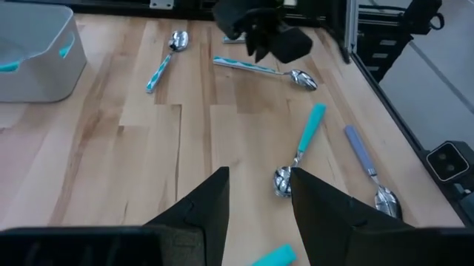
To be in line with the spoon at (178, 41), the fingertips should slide 13 cm left.
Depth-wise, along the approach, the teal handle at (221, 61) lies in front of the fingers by 38 cm.
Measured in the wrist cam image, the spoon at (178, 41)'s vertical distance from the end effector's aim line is 7 cm up.
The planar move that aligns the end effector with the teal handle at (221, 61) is 5 cm left and 3 cm up.
